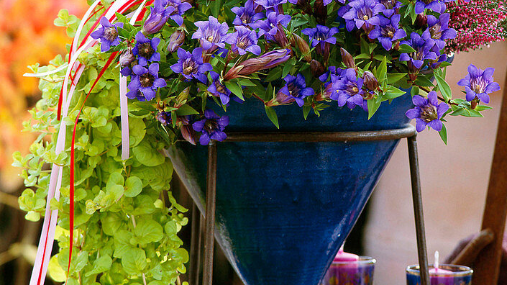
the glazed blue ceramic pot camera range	4.5 feet
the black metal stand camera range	4.4 feet
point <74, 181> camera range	4.4 feet
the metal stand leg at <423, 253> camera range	4.7 feet
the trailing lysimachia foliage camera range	4.4 feet
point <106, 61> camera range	4.4 feet
